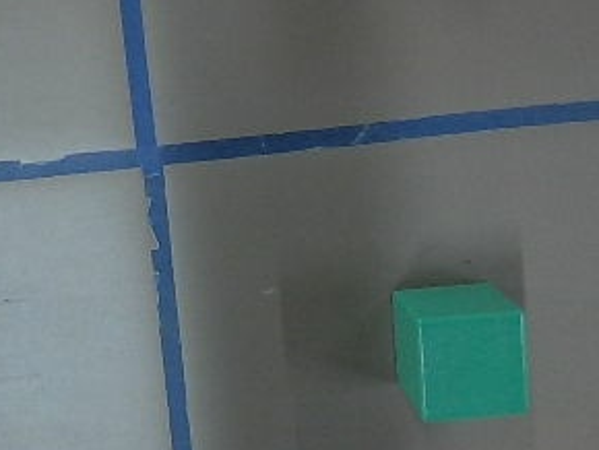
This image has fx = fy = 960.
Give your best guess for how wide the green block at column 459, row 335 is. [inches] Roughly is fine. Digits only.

2

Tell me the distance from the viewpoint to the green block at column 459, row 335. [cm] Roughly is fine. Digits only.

43

